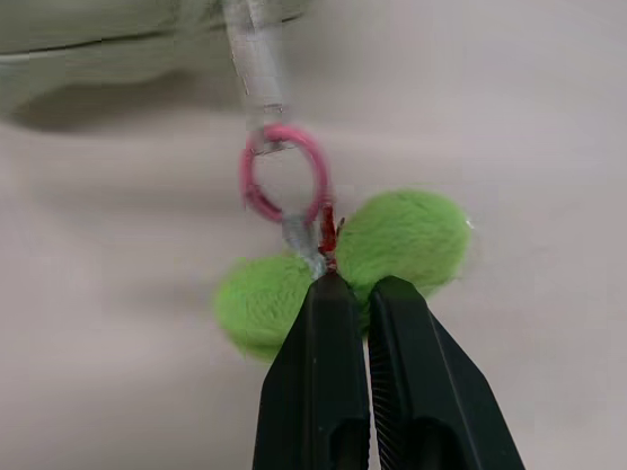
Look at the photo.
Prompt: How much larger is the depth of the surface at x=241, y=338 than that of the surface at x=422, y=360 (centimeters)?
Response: ~3.6 cm

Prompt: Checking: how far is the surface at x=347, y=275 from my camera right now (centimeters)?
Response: ~9.1 cm

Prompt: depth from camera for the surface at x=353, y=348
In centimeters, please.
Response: ~6.8 cm

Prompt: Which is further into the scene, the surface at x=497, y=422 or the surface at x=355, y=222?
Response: the surface at x=355, y=222

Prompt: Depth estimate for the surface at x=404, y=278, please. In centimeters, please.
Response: ~9.3 cm

